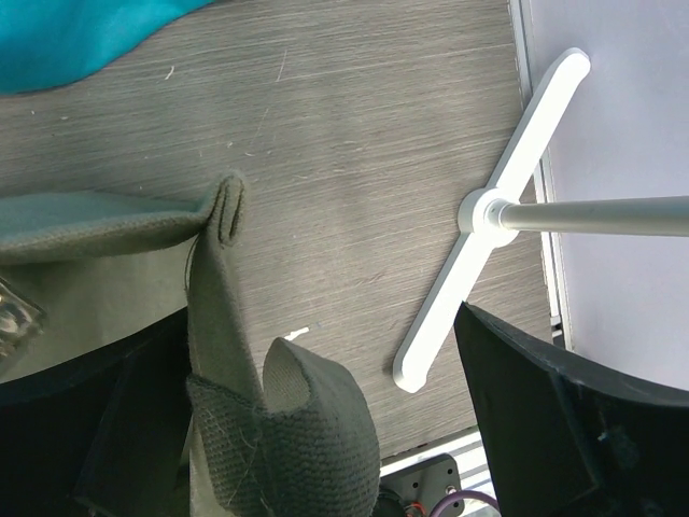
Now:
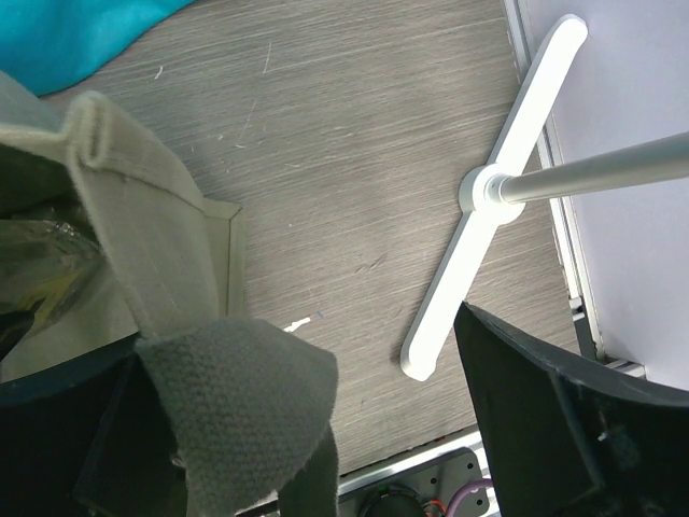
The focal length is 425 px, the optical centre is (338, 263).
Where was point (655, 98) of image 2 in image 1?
[647, 139]
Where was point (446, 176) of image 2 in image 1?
[447, 195]
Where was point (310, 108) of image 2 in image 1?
[321, 120]
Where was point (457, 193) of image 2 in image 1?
[456, 213]
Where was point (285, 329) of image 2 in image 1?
[288, 339]
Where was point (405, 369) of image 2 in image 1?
[396, 380]
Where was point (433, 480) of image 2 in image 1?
[415, 485]
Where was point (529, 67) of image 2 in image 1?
[532, 94]
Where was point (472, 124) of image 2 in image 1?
[475, 146]
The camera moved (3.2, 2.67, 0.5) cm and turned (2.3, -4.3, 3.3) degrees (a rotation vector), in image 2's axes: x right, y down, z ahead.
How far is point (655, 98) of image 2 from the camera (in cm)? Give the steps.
Match in image 1: (647, 139)
Lens distortion: small
Corrected for the turn = (647, 139) rotated by (-2.3, 4.3, -3.3) degrees = (687, 131)
Disparity in y = 131 − 98 = 33 px
Pixels from centre = 131 − 263 = -132 px
Depth = (focal length × move down − pixels from centre × move ahead) ÷ disparity = (425 × 2.67 − (-132) × 0.5) ÷ 33 = (1134.75 − (-66)) ÷ 33 = 1200.75 ÷ 33 = 36.4 cm
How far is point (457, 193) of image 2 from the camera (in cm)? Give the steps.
Match in image 1: (456, 213)
Lens distortion: small
Corrected for the turn = (456, 213) rotated by (-2.3, 4.3, -3.3) degrees = (488, 221)
Disparity in x = 488 − 457 = 31 px
Pixels from centre = 488 − 338 = 150 px
Depth = (focal length × move right − pixels from centre × move ahead) ÷ disparity = (425 × 3.2 − 150 × 0.5) ÷ 31 = (1360 − 75) ÷ 31 = 1285 ÷ 31 = 41.5 cm
